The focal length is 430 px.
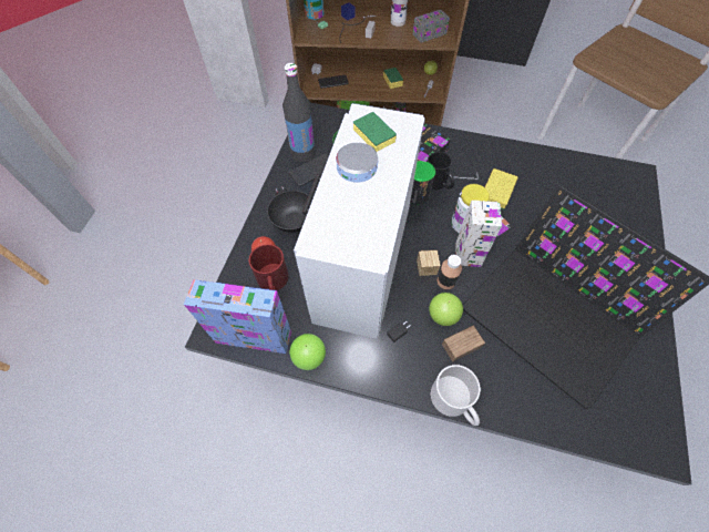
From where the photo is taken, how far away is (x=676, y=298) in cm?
92.6

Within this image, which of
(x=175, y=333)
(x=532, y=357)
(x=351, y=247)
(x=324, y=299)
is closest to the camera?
(x=351, y=247)

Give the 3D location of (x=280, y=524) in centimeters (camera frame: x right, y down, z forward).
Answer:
(-24.4, 85.5, 140.5)

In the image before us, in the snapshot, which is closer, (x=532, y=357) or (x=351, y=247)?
(x=351, y=247)

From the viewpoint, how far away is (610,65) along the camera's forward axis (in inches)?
73.28

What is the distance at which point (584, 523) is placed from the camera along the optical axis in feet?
4.605

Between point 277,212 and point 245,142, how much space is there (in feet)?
4.068

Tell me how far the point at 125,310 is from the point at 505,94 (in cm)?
228.3

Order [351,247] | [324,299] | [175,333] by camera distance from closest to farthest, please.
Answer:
[351,247]
[324,299]
[175,333]

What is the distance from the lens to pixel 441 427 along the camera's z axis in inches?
61.22

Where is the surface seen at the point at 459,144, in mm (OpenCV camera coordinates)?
(335, -388, 1359)

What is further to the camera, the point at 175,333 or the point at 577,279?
the point at 175,333

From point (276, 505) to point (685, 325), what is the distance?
5.734 ft

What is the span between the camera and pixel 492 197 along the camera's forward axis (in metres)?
1.215

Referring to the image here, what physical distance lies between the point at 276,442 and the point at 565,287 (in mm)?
1099

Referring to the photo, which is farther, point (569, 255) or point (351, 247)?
point (569, 255)

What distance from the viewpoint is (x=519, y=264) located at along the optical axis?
1.125 metres

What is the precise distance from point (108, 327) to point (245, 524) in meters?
0.956

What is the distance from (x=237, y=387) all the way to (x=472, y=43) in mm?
2324

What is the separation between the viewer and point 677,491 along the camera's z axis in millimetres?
1449

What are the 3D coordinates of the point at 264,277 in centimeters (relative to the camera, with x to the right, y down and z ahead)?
(-22.0, 2.8, 103.5)

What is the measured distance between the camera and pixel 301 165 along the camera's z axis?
1.306m

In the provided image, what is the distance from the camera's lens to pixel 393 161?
887mm
